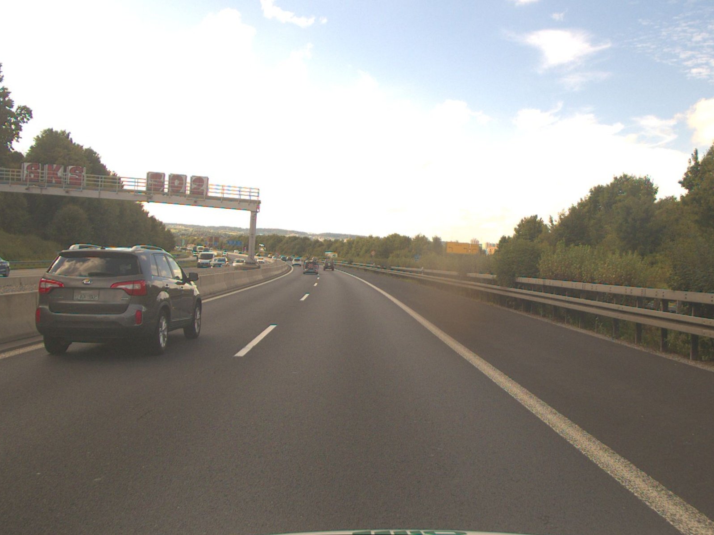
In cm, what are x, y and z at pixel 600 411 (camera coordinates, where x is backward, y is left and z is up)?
(-763, -259, -146)

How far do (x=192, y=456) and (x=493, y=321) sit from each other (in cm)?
1485

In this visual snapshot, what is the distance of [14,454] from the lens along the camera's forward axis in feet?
19.2

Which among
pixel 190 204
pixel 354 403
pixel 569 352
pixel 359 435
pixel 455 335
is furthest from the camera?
pixel 190 204

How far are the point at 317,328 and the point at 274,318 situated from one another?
3.21m

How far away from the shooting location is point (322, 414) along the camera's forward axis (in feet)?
24.1

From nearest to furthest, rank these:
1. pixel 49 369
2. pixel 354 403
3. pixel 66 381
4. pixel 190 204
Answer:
pixel 354 403
pixel 66 381
pixel 49 369
pixel 190 204

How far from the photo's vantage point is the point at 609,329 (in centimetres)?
1845

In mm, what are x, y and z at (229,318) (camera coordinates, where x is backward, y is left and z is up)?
(-19963, 3511, -1345)

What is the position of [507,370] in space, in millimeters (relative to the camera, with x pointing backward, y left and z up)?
(-10621, -2219, -1456)

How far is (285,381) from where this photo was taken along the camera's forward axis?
943cm

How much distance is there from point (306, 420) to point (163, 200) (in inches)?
2325

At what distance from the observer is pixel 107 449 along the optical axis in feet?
19.6

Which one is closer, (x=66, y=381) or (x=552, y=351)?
(x=66, y=381)

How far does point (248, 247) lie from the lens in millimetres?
64009

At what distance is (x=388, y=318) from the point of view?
2040cm

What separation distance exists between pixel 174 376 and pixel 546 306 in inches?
661

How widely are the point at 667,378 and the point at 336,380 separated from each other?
465cm

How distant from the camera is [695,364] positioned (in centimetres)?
1154

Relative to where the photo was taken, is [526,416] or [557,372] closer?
[526,416]

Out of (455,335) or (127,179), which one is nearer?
(455,335)

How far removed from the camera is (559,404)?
8060 millimetres

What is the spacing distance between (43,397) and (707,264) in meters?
11.2
